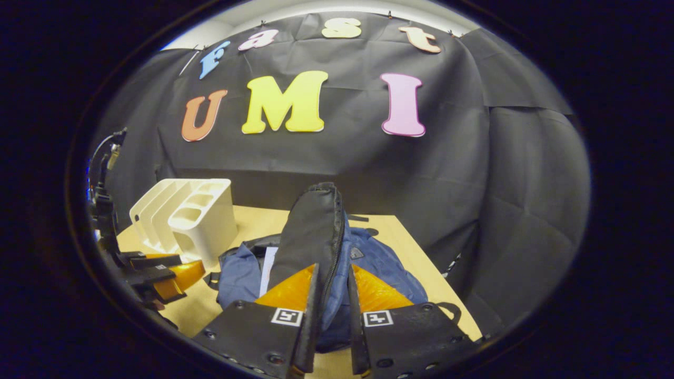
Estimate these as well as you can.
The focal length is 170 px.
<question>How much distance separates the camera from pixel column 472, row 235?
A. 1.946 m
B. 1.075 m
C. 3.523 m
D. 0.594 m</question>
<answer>D.</answer>
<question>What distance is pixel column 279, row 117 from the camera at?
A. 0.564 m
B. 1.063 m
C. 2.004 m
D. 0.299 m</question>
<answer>A.</answer>
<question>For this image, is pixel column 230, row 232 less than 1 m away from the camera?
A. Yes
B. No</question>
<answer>A.</answer>
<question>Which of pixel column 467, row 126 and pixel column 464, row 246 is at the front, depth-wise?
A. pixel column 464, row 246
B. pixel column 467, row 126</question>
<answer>B.</answer>
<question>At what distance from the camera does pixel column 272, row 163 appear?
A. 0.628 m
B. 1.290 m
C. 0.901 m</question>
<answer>A.</answer>
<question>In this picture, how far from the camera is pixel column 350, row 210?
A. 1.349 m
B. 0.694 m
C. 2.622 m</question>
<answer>B.</answer>
